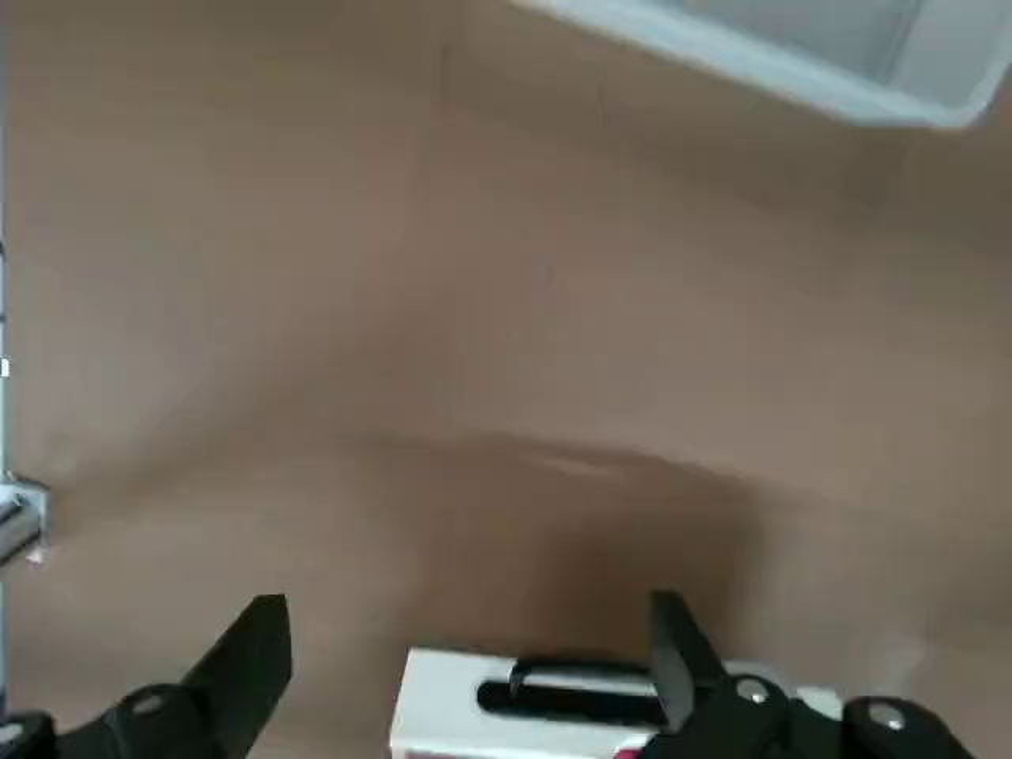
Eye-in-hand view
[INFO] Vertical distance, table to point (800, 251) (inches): 0.0
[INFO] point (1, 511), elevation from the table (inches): 0.8
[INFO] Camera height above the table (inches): 18.4
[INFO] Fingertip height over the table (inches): 13.3
